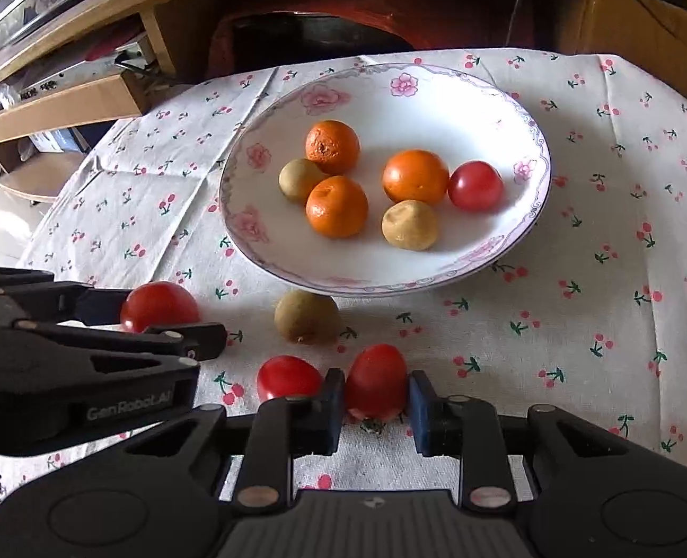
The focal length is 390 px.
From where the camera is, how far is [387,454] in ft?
0.52

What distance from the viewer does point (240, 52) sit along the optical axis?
374mm

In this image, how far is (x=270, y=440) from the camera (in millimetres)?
76

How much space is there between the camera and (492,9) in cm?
35.5

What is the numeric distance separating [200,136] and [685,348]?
373mm

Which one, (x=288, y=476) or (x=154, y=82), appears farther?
(x=154, y=82)

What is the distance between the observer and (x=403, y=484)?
149 millimetres

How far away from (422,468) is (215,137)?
0.932 feet

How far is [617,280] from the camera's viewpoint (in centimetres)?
17.3

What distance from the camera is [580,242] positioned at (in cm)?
19.0

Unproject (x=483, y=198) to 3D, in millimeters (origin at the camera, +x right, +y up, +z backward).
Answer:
(70, 41, -187)

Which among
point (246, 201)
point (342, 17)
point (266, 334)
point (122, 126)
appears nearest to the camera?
point (266, 334)

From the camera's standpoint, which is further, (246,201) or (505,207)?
(246,201)

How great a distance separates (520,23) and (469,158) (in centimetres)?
28.9

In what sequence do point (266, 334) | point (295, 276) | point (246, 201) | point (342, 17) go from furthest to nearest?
point (342, 17), point (246, 201), point (266, 334), point (295, 276)

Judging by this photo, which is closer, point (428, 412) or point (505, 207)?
point (428, 412)

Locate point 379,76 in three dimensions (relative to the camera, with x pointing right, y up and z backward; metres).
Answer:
(0.023, 0.143, -0.253)

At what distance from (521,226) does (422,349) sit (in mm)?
73

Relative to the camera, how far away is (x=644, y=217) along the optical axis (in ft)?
0.61

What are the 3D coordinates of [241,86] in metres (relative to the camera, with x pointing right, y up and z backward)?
(-0.100, 0.183, -0.336)

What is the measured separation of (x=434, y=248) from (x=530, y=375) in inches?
3.07

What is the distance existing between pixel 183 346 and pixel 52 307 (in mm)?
74

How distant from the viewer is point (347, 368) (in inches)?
7.15
